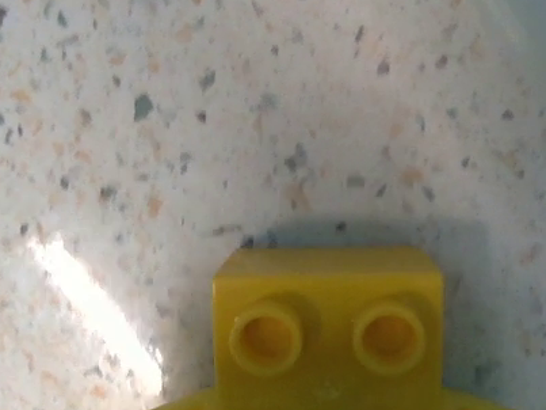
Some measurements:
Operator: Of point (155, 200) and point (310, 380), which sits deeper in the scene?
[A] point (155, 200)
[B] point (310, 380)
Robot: [A]
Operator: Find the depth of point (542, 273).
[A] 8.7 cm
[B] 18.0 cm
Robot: [A]
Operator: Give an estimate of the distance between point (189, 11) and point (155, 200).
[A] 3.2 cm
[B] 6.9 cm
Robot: [A]
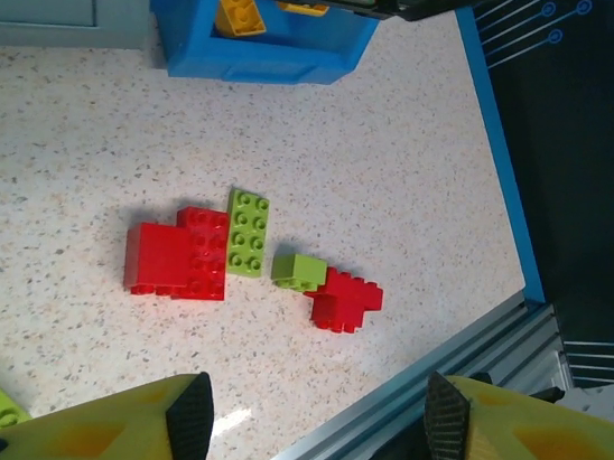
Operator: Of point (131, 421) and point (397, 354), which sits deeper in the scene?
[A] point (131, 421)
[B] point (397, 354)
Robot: [B]
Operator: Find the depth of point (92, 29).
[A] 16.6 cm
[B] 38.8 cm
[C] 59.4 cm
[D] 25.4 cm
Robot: [D]
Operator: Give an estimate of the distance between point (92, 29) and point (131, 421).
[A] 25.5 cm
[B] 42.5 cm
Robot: [A]
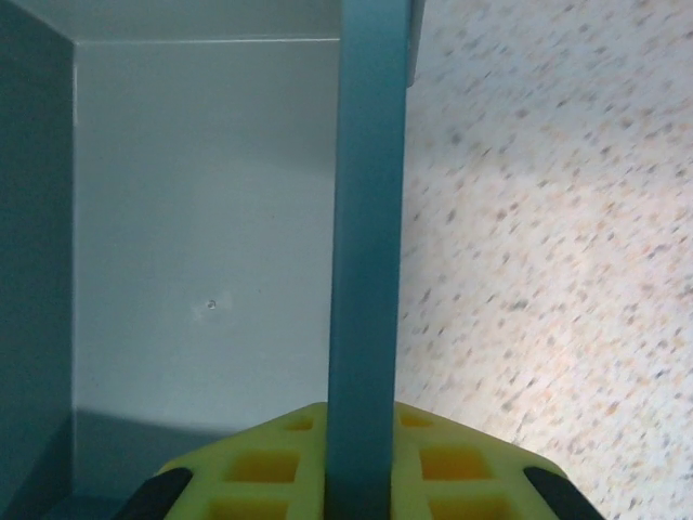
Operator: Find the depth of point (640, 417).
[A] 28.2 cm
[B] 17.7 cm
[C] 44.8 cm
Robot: [B]
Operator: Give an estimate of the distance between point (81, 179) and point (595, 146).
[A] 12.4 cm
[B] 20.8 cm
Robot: [B]
